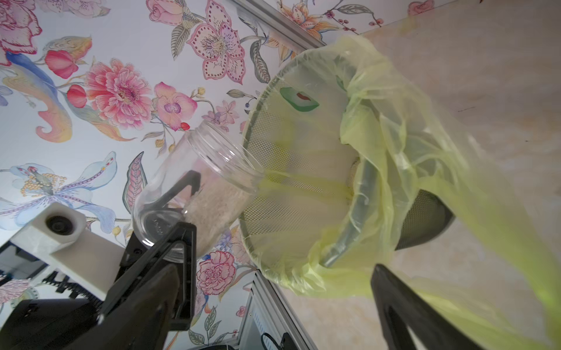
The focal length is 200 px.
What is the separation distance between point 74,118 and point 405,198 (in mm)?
584

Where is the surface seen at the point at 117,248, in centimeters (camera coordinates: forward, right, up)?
(18.3, -14.6, -7.0)

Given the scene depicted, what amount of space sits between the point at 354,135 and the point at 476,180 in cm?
6.4

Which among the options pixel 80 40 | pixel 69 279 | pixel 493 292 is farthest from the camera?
pixel 80 40

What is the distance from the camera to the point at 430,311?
2.59 inches

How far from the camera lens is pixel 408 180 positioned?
129mm

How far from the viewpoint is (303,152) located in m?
0.337

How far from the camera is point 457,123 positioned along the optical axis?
9.7 cm

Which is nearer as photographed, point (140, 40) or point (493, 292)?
point (493, 292)

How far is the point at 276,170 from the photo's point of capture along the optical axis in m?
0.329

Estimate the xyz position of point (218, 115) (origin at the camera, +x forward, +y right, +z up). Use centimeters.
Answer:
(53.8, -15.3, 13.3)

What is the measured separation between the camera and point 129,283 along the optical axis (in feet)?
0.444

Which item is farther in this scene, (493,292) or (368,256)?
(493,292)

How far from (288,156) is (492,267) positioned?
303 millimetres

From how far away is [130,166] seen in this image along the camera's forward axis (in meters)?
0.471

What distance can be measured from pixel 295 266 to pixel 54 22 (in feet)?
1.886

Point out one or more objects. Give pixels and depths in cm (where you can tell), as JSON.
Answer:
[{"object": "green bin", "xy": [304, 182], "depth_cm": 35.1}, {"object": "open clear jar", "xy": [197, 179]}, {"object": "yellow-green liner", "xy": [395, 151], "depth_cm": 12.6}, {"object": "moldy rice", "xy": [213, 203]}]

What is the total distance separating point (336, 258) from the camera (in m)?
0.144
